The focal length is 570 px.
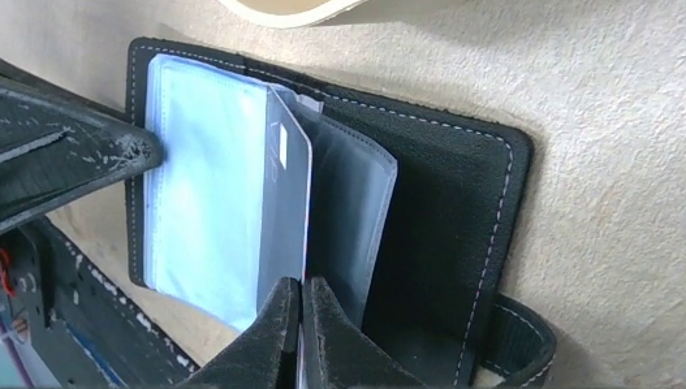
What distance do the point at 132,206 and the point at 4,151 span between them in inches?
2.34

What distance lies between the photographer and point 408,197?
14.8 centimetres

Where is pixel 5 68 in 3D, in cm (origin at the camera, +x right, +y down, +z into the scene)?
(-12.5, -4.7, 20.3)

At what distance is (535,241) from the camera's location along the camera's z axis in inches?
5.23

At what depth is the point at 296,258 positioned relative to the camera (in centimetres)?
15.5

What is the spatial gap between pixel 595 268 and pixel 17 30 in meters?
0.33

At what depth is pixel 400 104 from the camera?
0.478 ft

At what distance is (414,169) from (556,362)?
2.26 inches

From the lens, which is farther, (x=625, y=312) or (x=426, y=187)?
(x=426, y=187)

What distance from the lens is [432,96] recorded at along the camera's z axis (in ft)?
0.47

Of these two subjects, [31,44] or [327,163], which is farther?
[31,44]

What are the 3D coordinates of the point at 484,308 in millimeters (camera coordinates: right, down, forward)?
(34, 28, 138)

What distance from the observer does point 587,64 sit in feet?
0.39

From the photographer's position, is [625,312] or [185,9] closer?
[625,312]

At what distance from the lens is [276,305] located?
0.12m

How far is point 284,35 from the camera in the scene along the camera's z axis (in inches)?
6.84

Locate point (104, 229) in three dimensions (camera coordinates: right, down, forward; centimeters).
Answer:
(-12.9, 1.9, 29.7)

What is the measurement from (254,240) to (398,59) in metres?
0.08

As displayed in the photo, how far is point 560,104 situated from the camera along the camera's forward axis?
123 mm

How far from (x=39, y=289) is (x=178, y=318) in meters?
0.16

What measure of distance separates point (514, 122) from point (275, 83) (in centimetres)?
7.5

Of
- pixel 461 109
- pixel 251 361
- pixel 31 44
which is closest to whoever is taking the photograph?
pixel 251 361

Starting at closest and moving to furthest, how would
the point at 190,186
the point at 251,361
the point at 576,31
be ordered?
the point at 251,361, the point at 576,31, the point at 190,186
